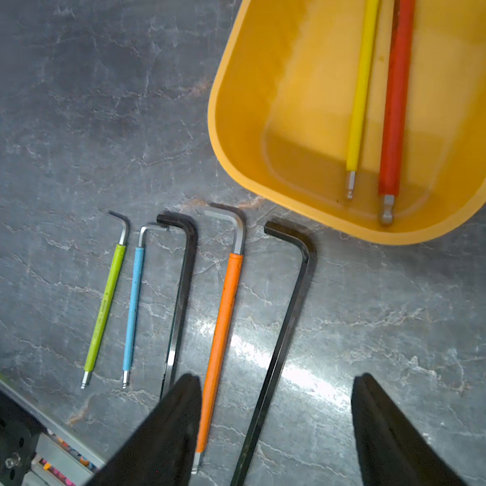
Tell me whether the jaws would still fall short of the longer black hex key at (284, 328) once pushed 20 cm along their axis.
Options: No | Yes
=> No
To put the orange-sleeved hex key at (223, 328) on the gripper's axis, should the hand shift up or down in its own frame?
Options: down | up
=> down
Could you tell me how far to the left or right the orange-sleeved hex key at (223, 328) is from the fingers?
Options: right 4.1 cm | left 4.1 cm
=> left 4.1 cm
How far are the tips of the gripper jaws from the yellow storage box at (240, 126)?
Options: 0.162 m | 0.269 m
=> 0.162 m
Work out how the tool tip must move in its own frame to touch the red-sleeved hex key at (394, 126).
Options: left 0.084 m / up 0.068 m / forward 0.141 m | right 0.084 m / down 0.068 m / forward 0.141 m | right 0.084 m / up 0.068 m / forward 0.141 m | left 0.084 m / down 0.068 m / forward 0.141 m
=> right 0.084 m / up 0.068 m / forward 0.141 m
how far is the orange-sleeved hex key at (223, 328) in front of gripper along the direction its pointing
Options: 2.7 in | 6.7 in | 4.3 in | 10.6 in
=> 4.3 in
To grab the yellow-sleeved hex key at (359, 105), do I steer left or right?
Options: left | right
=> right
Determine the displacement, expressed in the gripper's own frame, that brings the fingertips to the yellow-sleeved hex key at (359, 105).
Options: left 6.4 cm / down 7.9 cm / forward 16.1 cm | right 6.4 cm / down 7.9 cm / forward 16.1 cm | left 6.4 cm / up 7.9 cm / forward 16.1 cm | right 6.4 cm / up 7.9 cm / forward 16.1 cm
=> right 6.4 cm / up 7.9 cm / forward 16.1 cm
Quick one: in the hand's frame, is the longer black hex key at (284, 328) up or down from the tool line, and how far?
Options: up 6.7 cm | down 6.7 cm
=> down 6.7 cm
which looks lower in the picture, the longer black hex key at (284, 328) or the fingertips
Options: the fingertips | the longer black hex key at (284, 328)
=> the fingertips
